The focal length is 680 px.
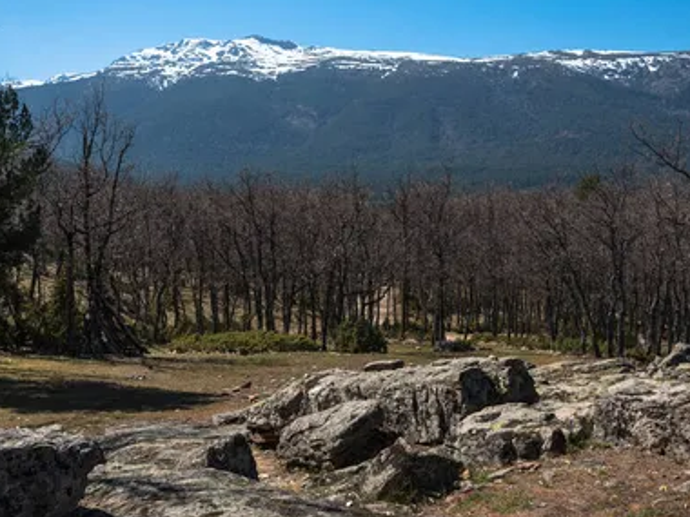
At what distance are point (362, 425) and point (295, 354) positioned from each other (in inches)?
875

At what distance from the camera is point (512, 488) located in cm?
838

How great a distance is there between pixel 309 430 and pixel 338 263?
3786 centimetres

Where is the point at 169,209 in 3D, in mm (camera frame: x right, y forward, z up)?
(-15743, 60556, 4395)

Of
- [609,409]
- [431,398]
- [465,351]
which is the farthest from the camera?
[465,351]

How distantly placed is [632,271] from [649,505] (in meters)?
50.8

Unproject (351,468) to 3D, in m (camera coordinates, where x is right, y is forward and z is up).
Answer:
(0.08, 9.29, -2.81)

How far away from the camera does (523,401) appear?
12.8 metres

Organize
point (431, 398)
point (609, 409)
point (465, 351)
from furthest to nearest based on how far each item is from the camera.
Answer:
point (465, 351)
point (431, 398)
point (609, 409)

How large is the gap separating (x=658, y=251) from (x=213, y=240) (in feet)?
121

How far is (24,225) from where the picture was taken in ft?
80.5

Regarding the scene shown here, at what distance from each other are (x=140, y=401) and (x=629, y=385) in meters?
13.7

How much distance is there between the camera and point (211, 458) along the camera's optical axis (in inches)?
316

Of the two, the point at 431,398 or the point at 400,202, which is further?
the point at 400,202

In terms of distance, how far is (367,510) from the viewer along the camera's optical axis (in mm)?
6277

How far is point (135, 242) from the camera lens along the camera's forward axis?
52126 mm

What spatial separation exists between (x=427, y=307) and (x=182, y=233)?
24670 millimetres

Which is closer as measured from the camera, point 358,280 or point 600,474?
point 600,474

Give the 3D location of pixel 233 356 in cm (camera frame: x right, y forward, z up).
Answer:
(-540, 3294, -471)

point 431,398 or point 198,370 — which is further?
point 198,370

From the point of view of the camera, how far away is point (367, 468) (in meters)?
8.45

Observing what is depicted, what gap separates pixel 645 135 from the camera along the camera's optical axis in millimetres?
23739

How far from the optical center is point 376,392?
42.0ft
